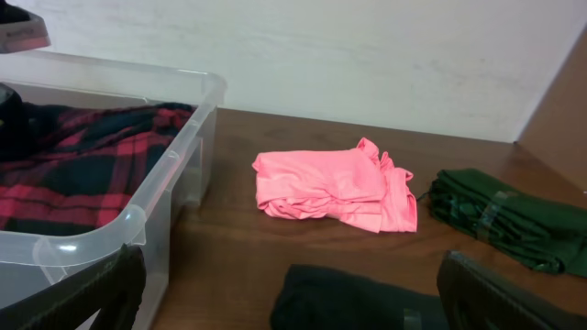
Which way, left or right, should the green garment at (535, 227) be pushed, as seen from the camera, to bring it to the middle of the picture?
left
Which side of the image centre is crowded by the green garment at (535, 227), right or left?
right
